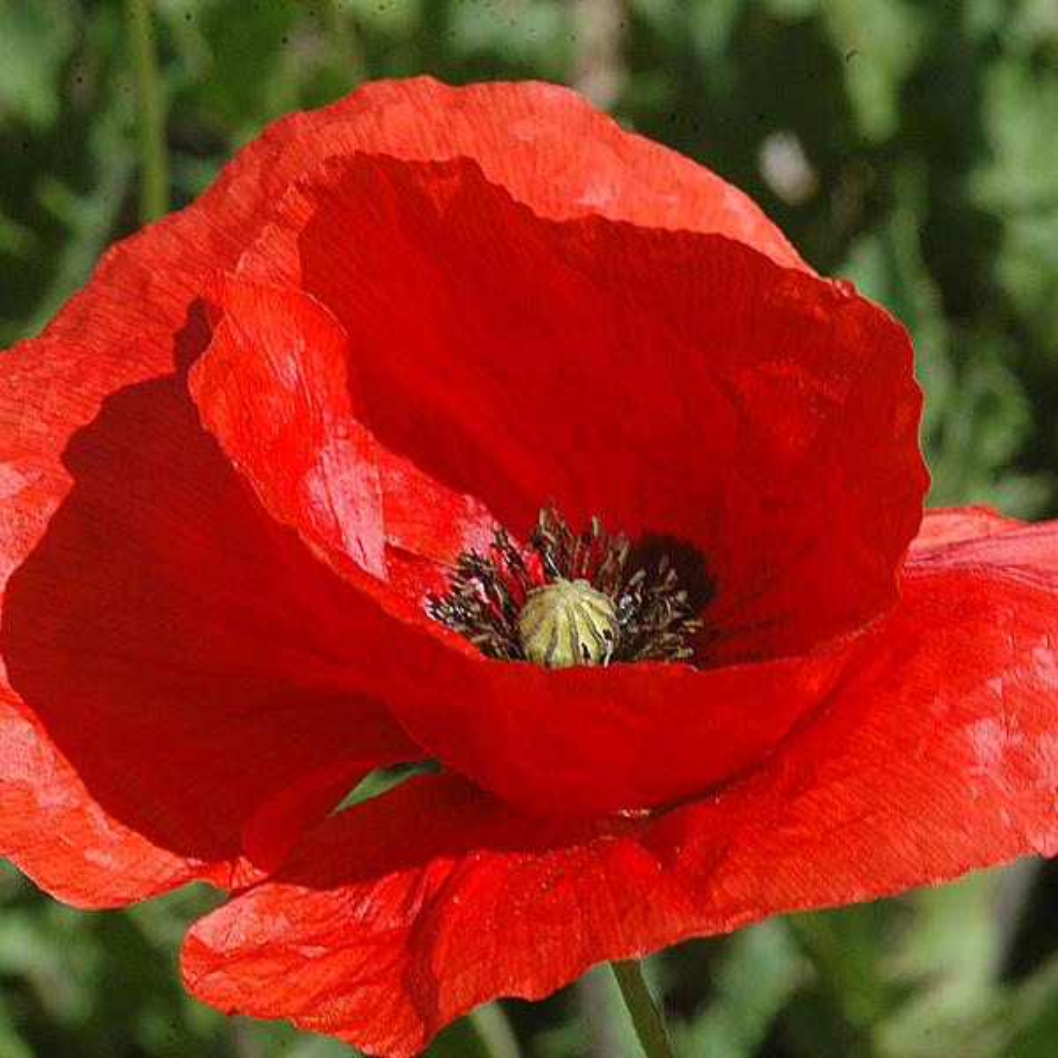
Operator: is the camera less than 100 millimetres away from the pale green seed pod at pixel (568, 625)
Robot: no
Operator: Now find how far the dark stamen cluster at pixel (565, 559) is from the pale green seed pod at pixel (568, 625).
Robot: 13 millimetres
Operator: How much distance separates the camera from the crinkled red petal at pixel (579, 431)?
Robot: 258 millimetres
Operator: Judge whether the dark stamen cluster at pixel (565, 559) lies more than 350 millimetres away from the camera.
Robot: no
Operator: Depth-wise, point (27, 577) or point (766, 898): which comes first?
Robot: point (766, 898)
